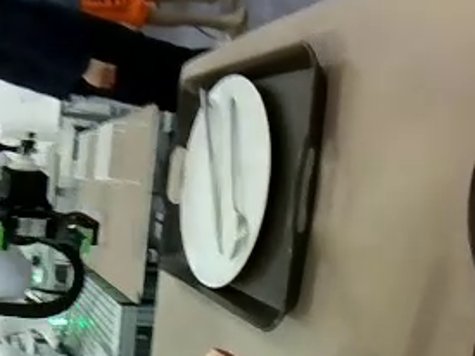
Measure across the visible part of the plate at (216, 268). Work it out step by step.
Actual size ≈ 25.5 cm
Edge pixels: (216, 288), (235, 76)
Size in the image = √((235 - 216)² + (288 - 76)²) = 213 px
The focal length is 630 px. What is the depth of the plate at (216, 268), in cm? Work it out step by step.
Distance = focal length × actual size / size in the image = 630 × 25.5 / 213 = 75.4 cm
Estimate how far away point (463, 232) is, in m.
0.401
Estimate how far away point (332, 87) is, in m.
0.564
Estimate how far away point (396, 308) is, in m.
0.466
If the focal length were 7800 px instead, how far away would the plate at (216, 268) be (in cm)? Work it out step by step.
Distance = focal length × actual size / size in the image = 7800 × 25.5 / 213 = 933.8 cm
